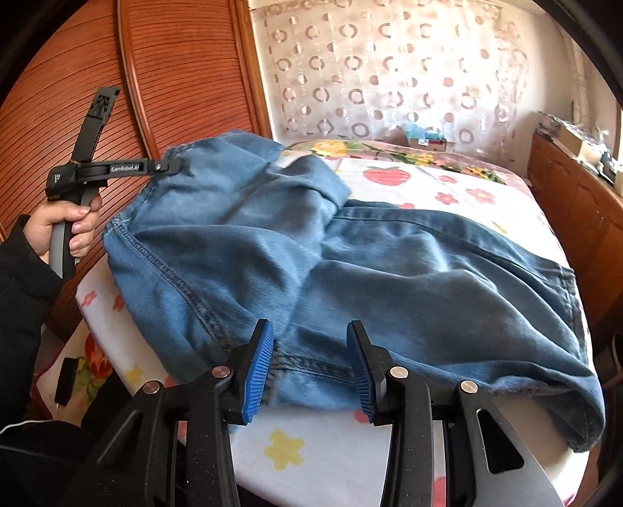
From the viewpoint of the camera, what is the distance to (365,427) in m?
0.120

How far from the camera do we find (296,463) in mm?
108

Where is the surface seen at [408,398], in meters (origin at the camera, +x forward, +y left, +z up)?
(0.063, -0.028, -0.037)

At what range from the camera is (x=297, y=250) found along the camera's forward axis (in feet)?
0.591

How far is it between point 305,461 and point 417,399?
0.088 m

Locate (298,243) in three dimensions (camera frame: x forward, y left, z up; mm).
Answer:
(184, 10, 20)

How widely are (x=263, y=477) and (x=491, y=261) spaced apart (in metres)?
0.240

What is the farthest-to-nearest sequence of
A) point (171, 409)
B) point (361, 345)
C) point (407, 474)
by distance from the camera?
1. point (361, 345)
2. point (171, 409)
3. point (407, 474)

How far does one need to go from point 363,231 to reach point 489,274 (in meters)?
0.122

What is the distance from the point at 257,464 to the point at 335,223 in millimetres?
199

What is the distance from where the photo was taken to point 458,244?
0.663ft

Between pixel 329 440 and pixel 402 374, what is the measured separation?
0.076 metres

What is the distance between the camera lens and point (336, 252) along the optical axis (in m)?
0.197

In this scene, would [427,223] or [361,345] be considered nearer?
[361,345]

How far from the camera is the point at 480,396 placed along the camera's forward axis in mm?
60

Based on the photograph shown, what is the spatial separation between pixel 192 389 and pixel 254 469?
0.277ft

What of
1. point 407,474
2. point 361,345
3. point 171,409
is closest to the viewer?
point 407,474

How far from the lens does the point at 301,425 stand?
126 mm

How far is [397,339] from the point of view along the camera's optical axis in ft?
0.476

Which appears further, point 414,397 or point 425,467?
point 414,397

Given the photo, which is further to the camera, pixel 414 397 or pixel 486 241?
pixel 486 241

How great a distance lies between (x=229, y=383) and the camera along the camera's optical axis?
7.4cm

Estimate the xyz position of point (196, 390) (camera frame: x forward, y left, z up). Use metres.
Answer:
(0.067, 0.036, -0.038)
